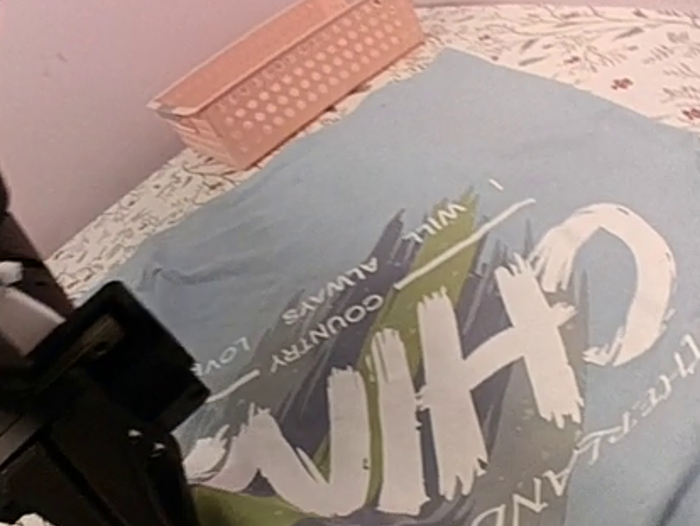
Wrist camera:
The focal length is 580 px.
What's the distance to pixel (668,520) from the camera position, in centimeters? It's about 16 centimeters away.
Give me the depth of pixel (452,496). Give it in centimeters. 21 centimeters or so.
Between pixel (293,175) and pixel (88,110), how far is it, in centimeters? That's roughly 38 centimeters.
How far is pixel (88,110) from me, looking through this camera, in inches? Depth: 28 inches.
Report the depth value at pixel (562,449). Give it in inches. Approximately 8 inches.
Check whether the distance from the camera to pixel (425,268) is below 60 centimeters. yes
